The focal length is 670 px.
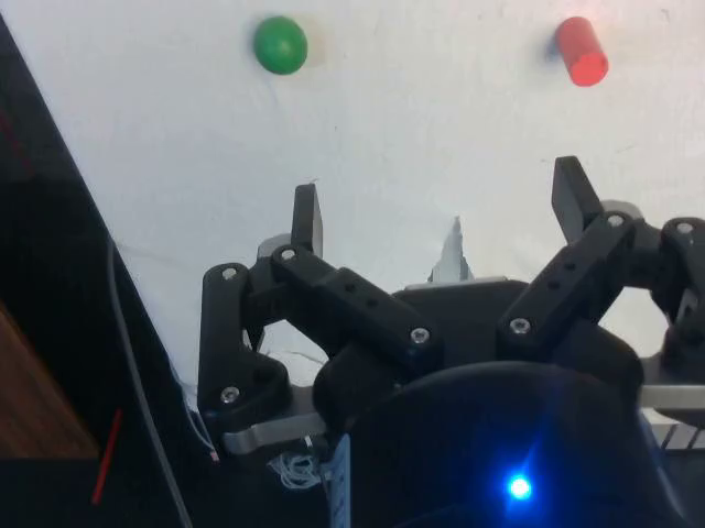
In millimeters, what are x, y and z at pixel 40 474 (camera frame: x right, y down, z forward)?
(-496, 314, 1067)

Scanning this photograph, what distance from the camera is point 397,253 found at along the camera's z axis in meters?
0.745

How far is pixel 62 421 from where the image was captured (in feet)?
3.381

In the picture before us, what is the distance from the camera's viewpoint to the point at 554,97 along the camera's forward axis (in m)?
0.598

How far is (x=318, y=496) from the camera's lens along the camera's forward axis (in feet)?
3.447

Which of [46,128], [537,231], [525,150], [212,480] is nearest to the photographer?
[525,150]

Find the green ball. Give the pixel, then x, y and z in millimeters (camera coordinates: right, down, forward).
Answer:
(280, 44), at (-58, -180, 524)

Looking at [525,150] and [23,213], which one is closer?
[525,150]

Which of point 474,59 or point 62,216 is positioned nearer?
point 474,59

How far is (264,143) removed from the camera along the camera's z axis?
642 millimetres

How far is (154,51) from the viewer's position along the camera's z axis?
1.889ft

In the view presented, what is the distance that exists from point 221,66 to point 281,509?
705mm

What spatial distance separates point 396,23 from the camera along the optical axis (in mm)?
552

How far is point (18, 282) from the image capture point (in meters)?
1.369

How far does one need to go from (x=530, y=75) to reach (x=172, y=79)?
313mm

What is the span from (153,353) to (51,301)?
1.188 feet

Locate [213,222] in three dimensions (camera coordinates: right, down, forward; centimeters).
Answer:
(-15.2, -5.7, 71.8)

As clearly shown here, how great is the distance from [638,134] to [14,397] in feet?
2.936

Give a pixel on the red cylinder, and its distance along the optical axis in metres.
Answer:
(581, 51), 0.508 metres
